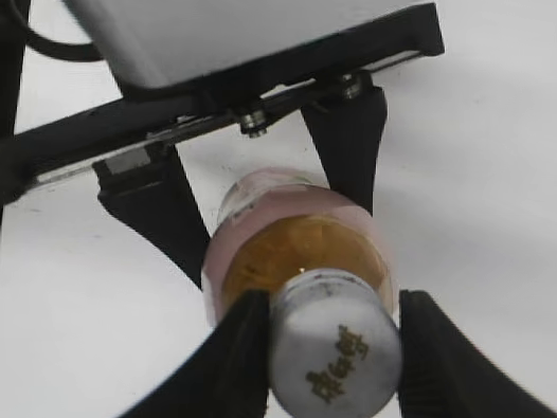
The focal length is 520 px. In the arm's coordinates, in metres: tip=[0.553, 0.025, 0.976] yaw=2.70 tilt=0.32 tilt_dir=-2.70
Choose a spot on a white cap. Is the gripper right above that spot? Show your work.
White cap: pixel (336, 361)
Going straight down, the gripper lands at: (336, 331)
Error right in the picture: about -0.002 m
Error up in the picture: about -0.002 m
Picture right, in the arm's axes = (cos(yaw), sin(yaw)) = (cos(2.70), sin(2.70)) = (-0.904, 0.427)
Picture up, in the arm's axes = (-sin(yaw), cos(yaw)) = (-0.427, -0.904)
Move = error right * picture right + error up * picture up = -0.002 * (-0.904, 0.427) + (-0.002) * (-0.427, -0.904) = (0.003, 0.001) m
New position = tip + move = (0.553, 0.025) + (0.003, 0.001) = (0.556, 0.026) m
Distance to move = sqrt(0.003^2 + 0.001^2) = 0.003 m
Lined up (within 0.02 m)? 0.003 < 0.02, so yes
